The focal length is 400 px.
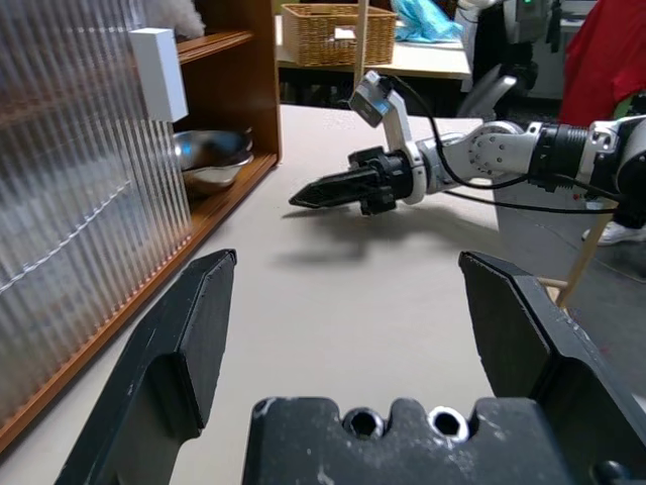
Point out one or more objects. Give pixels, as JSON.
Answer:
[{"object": "wicker basket", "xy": [338, 32]}]

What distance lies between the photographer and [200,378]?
75mm

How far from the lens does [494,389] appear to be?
0.090 metres

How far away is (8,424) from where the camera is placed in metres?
0.217

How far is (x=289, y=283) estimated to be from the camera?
34.0 cm

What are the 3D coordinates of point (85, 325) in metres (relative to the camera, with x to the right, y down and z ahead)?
(-0.158, 0.054, 0.260)

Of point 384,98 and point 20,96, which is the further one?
point 384,98

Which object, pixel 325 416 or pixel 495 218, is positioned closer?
pixel 325 416

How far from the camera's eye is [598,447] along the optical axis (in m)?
0.064

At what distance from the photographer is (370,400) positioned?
0.245 meters

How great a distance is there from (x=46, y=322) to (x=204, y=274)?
0.205 meters

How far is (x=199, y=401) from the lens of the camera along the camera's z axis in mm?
75

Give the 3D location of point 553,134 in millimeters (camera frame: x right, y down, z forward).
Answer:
(205, -97, 352)

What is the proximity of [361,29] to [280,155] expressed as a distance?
472mm

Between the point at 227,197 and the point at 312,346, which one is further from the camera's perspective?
the point at 227,197

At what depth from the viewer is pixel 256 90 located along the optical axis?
1.599ft

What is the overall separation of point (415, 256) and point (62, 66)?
0.985 ft

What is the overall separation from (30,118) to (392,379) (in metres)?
0.256
